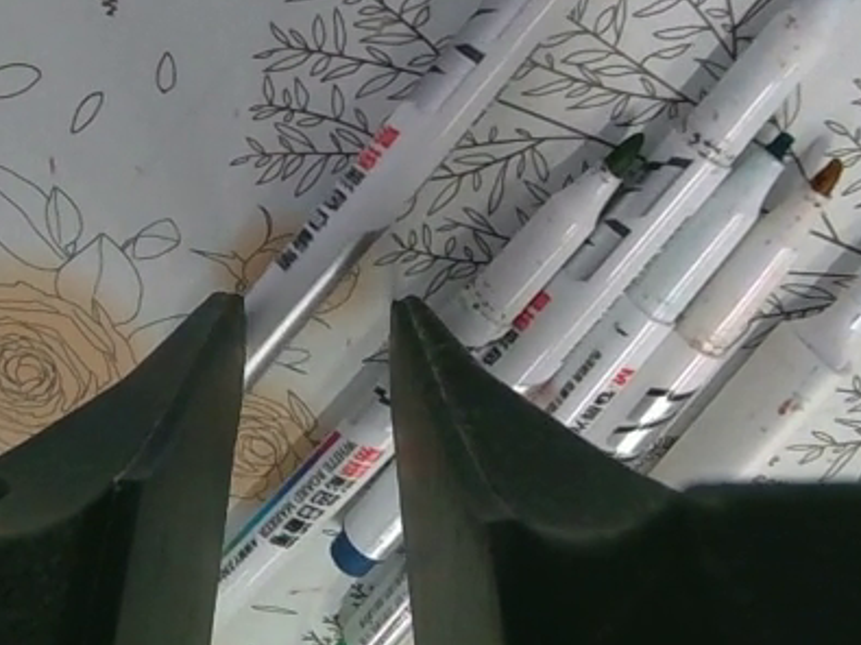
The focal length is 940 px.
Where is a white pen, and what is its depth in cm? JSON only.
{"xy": [792, 371], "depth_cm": 14.4}
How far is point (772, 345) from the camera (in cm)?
14.5
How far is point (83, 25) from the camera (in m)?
0.142
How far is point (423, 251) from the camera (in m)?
0.152
